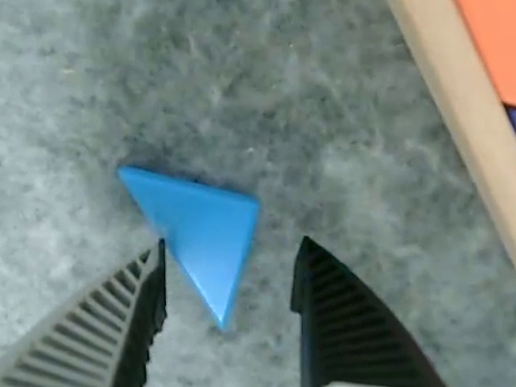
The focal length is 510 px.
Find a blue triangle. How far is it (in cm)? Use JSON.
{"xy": [200, 233], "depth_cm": 12.2}
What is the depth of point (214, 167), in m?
0.12
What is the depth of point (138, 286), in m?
0.10
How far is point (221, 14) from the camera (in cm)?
11.3
